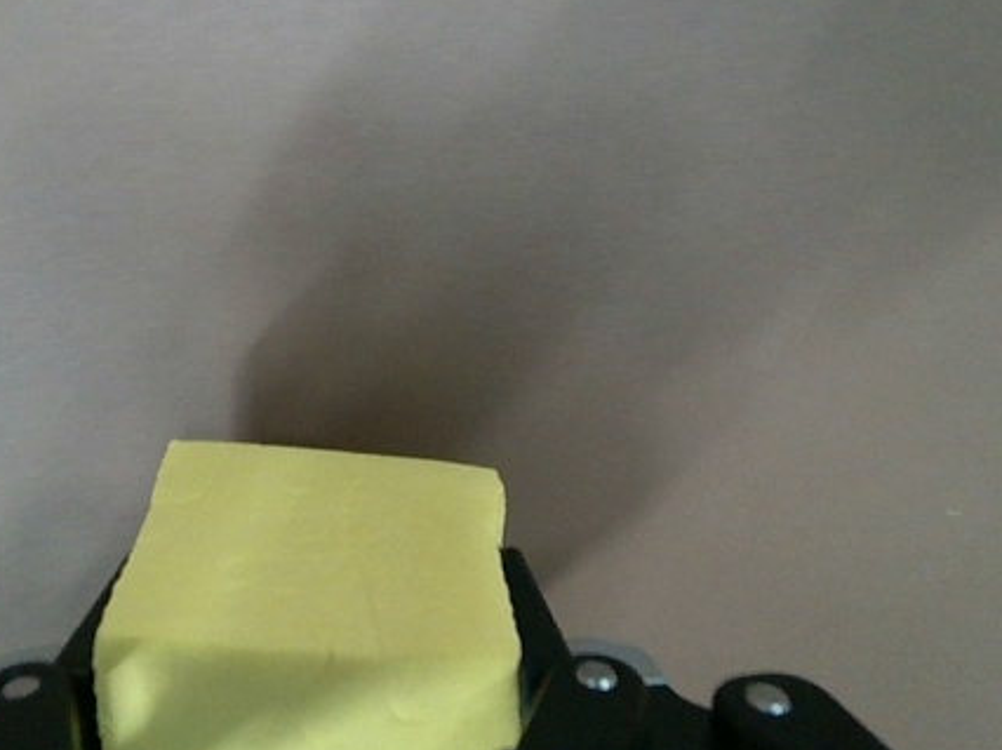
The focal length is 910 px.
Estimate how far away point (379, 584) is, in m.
0.123
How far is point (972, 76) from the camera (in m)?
0.183
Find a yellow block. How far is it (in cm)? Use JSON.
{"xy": [304, 650], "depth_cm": 11.0}
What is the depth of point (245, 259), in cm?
18.2
